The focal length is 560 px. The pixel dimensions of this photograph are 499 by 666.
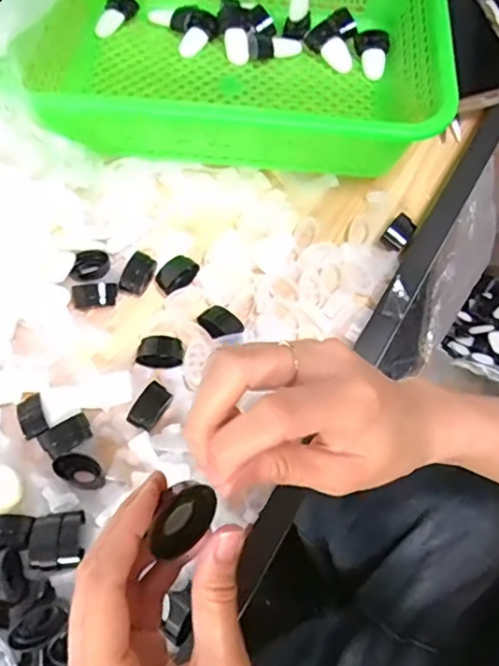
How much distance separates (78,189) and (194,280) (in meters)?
0.115

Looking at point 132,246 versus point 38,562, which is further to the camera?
point 132,246

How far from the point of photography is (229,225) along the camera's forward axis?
46.3cm

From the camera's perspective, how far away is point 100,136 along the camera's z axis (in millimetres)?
429

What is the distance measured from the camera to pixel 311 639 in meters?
0.462

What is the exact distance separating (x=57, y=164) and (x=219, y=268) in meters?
0.148

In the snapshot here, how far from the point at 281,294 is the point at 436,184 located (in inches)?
6.82

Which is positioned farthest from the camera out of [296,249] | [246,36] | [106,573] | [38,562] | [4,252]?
[246,36]

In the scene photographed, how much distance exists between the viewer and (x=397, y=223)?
0.460 metres

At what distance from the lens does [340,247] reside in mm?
459

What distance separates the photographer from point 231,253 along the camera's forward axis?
0.453 meters

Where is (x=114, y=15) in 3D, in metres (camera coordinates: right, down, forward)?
(-0.139, -0.327, 0.563)

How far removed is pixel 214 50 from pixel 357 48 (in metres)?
0.144

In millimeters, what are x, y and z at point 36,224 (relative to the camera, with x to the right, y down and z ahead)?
(-162, -83, 420)

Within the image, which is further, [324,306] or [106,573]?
[324,306]

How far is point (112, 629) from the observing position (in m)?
0.207

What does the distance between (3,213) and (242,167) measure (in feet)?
0.663

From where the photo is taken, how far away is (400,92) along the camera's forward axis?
0.529m

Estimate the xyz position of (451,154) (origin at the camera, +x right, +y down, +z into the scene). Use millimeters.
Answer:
(180, -158, 495)

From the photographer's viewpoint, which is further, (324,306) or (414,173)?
(414,173)

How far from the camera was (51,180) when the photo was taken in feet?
1.382

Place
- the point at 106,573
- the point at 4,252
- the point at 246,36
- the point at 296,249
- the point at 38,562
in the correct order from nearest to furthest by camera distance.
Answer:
the point at 106,573 → the point at 38,562 → the point at 4,252 → the point at 296,249 → the point at 246,36

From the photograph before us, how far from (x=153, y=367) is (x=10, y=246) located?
5.59 inches
